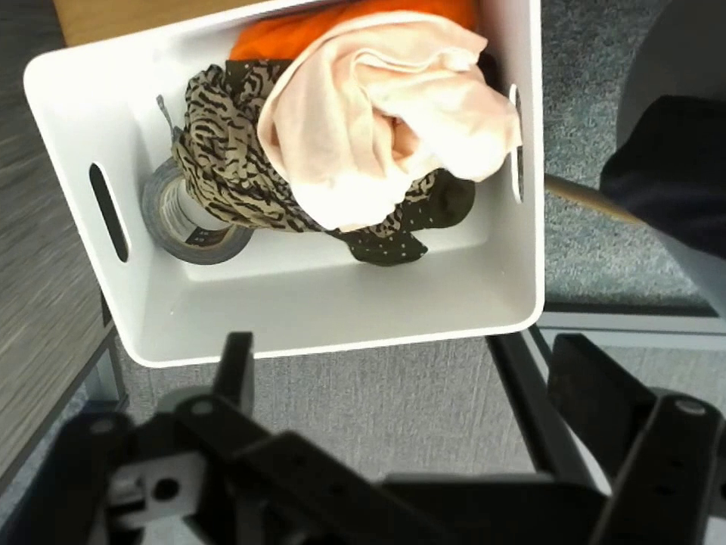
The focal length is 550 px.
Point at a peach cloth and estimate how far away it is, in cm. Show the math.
Location: (383, 112)
Opposite edges: (269, 160), (480, 73)
Span in pixels = √((480 − 269)² + (160 − 73)²) = 228 px
Actual span ≈ 17.8 cm
Depth = focal length × actual span / span in pixels = 550 × 17.8 / 228 = 42.9 cm
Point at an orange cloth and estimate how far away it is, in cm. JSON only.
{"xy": [278, 36], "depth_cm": 48.7}
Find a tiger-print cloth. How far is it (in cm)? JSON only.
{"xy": [234, 184], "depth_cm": 53.4}
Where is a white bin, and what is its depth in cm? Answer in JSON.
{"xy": [318, 301], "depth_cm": 58.9}
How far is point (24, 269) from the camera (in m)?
0.912
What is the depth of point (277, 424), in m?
1.548
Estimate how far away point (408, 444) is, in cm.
153.0
